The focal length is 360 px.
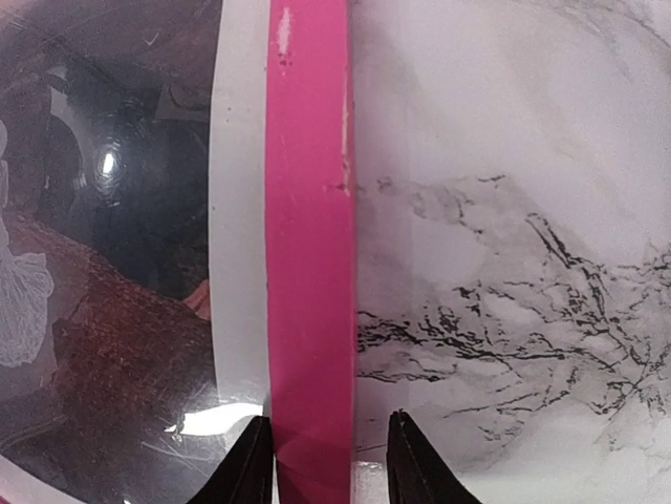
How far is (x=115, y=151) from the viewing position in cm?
9.8

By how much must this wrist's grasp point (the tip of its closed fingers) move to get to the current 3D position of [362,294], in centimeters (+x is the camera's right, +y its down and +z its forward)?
(0.9, -3.9, 0.6)

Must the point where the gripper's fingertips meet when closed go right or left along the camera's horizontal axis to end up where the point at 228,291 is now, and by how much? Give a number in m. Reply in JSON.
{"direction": "left", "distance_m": 0.028}

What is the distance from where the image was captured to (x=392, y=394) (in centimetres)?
9.9

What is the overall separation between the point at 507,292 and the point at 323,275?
0.177ft

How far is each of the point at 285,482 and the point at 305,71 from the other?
0.354ft

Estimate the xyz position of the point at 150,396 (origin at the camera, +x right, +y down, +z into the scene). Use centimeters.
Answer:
(-5.6, 4.7, 10.0)

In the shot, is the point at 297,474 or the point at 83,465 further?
the point at 83,465

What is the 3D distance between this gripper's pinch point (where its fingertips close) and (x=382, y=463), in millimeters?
24

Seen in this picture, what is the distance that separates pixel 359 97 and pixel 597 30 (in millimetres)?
92

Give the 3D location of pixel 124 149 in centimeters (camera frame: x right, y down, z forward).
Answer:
(-6.3, -3.1, 9.8)

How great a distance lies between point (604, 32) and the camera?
85 millimetres

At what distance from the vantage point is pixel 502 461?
95mm

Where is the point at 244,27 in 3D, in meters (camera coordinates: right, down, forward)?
(-0.025, -0.068, 0.095)

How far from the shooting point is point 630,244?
87 mm

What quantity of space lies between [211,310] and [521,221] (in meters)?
0.091

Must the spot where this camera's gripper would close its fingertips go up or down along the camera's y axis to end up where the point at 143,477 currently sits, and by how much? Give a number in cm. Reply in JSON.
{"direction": "down", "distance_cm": 3.0}

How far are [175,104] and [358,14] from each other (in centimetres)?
6.3

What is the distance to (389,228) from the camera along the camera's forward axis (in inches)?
3.88

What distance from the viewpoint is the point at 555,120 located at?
0.296ft

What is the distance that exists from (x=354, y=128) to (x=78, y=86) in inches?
3.99

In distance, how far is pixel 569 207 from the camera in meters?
0.090

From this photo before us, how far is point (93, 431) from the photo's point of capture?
105 millimetres
